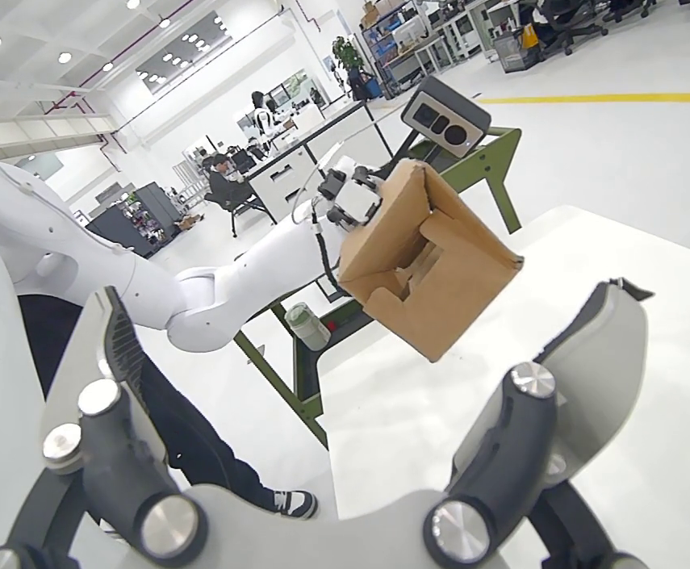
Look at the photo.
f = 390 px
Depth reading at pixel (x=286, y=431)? 167.3 cm
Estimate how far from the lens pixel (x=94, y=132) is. 533.1 cm
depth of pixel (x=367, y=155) 180.0 cm
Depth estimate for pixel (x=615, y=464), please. 39.2 cm
